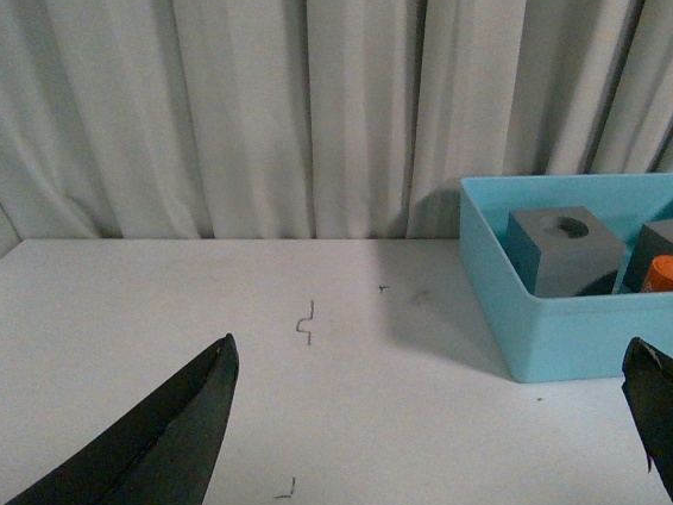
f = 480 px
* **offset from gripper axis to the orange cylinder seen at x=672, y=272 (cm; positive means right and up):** [+27.2, -17.9]
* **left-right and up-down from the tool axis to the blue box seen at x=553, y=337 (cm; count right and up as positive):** [+13.8, -19.6]
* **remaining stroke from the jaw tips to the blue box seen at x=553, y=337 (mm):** 224
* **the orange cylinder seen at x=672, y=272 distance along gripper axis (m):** 0.296
